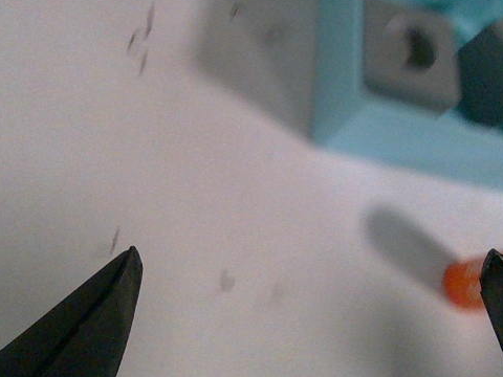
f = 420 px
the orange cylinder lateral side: right
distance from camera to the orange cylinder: 37.1 cm
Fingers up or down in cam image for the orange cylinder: down
